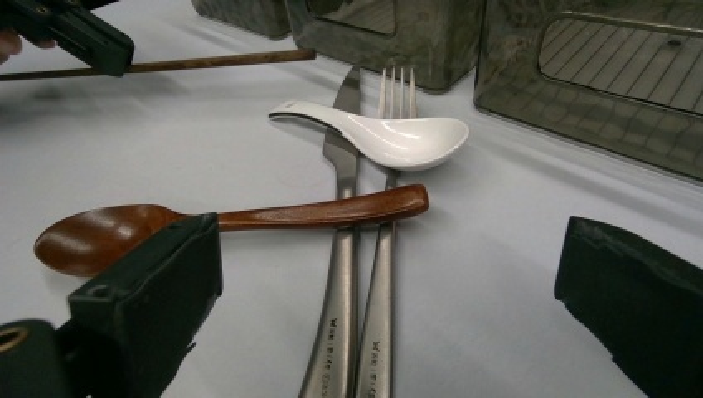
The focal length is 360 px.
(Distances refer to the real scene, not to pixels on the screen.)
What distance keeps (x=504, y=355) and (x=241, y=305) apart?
0.101 metres

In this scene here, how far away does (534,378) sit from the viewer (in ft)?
0.377

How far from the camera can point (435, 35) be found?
8.17 inches

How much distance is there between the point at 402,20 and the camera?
0.215 metres

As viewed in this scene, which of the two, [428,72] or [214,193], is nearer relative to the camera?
[214,193]

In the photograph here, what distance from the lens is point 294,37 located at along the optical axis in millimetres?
298

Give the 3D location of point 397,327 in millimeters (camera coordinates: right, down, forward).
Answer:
(17, 48, 133)

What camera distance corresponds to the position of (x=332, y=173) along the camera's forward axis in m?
0.194

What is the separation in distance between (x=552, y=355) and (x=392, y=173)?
0.102 metres

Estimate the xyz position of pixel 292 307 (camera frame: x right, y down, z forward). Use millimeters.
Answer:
(-23, 43, 143)

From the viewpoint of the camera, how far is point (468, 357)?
122mm

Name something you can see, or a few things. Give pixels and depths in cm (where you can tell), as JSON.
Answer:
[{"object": "metal knife", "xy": [337, 241], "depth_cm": 15.8}, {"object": "white ceramic spoon", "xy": [390, 131], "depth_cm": 19.1}, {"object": "wooden spoon", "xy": [224, 221]}, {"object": "metal fork", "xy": [385, 249], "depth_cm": 15.1}]

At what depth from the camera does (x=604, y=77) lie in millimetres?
220

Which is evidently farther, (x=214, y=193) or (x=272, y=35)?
(x=272, y=35)

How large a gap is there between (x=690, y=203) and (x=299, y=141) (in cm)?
19.0

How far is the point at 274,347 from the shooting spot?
0.134 meters

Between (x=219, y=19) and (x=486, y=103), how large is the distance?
0.297 m

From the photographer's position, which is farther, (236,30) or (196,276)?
(236,30)
